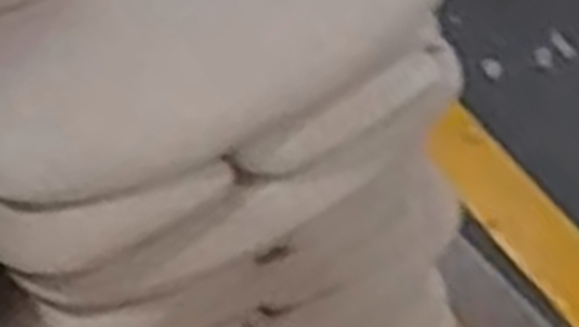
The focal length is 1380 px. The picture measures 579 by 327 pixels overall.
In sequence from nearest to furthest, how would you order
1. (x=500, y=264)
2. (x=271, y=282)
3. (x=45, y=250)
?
(x=45, y=250) < (x=271, y=282) < (x=500, y=264)

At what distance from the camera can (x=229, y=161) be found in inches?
44.26

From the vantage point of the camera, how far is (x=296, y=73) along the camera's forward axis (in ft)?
3.709

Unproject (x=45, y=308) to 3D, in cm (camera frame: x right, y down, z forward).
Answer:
(-20.3, 12.0, 113.4)

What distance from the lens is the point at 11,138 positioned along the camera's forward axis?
3.576 ft

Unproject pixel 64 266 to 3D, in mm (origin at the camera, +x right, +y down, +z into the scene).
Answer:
(-178, 81, 1076)

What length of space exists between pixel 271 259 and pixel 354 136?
150mm

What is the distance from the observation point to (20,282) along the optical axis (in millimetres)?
1079

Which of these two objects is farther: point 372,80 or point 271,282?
point 271,282

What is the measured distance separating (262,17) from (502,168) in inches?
35.25

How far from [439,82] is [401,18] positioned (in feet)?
0.243

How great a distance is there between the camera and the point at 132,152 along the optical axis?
1079 mm

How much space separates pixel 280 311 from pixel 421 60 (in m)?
0.293

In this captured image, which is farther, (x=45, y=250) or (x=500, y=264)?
(x=500, y=264)

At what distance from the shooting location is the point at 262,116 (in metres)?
1.121

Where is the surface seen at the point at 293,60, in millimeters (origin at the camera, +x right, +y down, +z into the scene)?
(3, -84, 1131)

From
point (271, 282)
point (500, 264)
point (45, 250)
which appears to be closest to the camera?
point (45, 250)

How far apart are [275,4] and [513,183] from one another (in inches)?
34.92

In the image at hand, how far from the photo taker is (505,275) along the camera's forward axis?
6.103ft

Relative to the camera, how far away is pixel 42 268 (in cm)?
107.5

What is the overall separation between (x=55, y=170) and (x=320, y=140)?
0.228 meters

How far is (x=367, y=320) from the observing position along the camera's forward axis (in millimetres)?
1407

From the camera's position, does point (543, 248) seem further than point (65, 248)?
Yes
